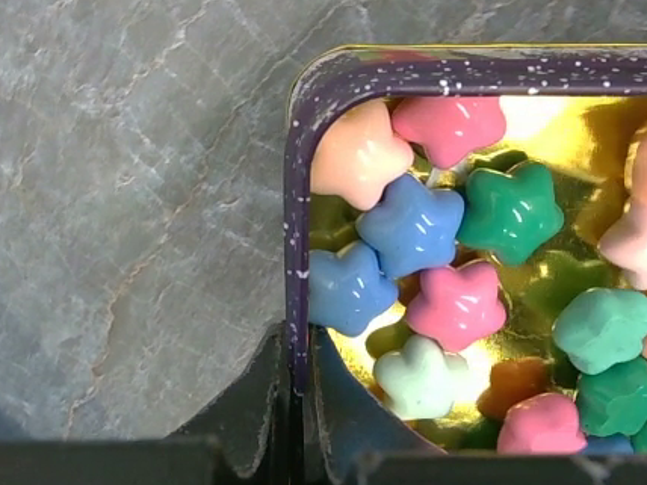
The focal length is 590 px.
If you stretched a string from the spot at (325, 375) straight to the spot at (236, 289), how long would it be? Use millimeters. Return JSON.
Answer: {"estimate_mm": 124}
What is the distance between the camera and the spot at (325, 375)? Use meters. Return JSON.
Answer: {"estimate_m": 0.103}
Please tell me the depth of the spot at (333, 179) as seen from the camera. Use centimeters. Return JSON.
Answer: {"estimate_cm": 12.7}
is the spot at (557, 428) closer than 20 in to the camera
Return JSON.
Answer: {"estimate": true}
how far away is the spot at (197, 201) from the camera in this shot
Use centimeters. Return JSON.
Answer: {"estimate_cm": 21.7}
